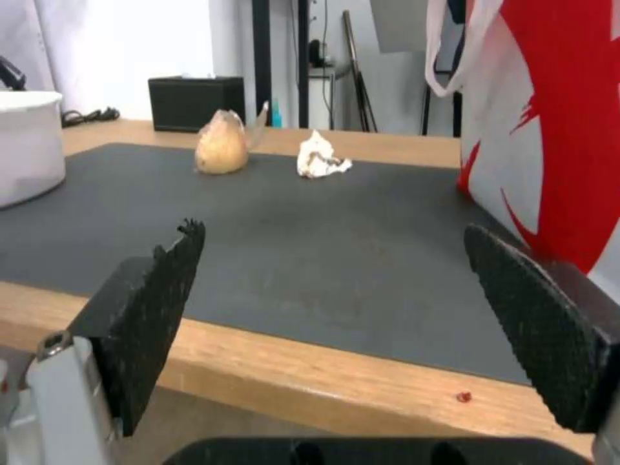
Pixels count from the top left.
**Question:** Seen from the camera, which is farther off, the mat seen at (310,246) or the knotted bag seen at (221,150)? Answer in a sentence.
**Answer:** The knotted bag is deeper.

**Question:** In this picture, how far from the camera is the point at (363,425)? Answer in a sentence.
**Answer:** I'd say 7.7 inches.

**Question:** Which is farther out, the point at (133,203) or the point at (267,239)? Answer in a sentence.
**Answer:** The point at (133,203) is deeper.

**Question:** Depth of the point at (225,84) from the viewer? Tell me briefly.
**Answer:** Roughly 29.2 inches from the viewpoint.

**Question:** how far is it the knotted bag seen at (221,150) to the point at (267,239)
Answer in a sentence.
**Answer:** The distance is about 7.9 inches.

